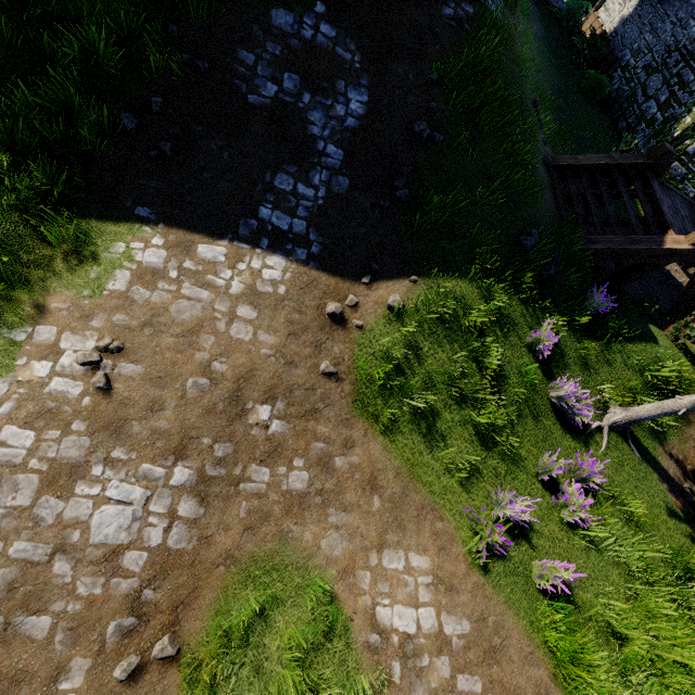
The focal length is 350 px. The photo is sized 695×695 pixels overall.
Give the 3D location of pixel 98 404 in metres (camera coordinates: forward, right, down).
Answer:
(4.36, -3.13, 0.72)

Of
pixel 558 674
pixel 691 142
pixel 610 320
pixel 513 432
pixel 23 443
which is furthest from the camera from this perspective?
pixel 691 142

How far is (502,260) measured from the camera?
22.9ft

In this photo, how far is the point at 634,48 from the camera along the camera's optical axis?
19.0m

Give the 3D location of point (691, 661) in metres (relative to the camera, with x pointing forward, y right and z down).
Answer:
(4.84, 4.79, 4.38)

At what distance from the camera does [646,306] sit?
9.23m

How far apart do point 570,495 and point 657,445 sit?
142 inches

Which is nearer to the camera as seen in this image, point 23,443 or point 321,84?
point 23,443

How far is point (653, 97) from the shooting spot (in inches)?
679

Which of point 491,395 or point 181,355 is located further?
point 491,395

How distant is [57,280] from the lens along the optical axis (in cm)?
480

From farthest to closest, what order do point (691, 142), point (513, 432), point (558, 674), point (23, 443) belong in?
point (691, 142) > point (513, 432) > point (558, 674) > point (23, 443)

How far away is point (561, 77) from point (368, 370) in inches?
826

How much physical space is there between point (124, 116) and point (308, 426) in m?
5.60

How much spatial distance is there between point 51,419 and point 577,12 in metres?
32.4

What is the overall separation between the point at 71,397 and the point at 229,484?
88.0 inches

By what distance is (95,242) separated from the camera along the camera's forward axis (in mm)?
5035

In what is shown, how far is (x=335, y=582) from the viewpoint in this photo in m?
4.52

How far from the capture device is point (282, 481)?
193 inches

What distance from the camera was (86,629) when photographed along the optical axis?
3.71 meters

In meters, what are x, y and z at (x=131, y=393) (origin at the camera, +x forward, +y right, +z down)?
(4.51, -2.80, 0.60)

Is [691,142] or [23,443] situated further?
[691,142]

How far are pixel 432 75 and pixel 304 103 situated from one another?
107 inches
